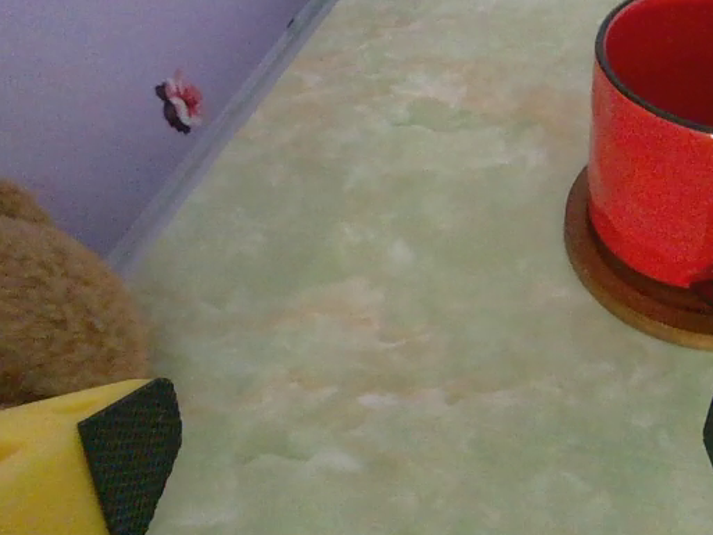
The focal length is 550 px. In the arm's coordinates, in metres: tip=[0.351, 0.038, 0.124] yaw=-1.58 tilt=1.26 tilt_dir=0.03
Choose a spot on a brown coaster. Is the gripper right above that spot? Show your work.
Brown coaster: at (670, 313)
Going straight down, the gripper lands at: (481, 531)
Gap right in the image ≈ 0.075 m
Gap up in the image ≈ 0.069 m
Image right, in the arm's axes = (cos(yaw), sin(yaw)) = (cos(-1.58), sin(-1.58)) = (-0.009, -1.000)
Image up, in the arm's axes = (-sin(yaw), cos(yaw)) = (1.000, -0.009)
Move = gap right × image right + gap up × image up = 0.075 × (-0.009, -1.000) + 0.069 × (1.000, -0.009) = (0.068, -0.076) m
Target = tip + move = (0.351, 0.038) + (0.068, -0.076) = (0.419, -0.038) m
Distance to move = √(0.068² + (-0.076)²) = 0.102 m
Lined up (within 0.02 m)? 0.102 ≥ 0.02, so no
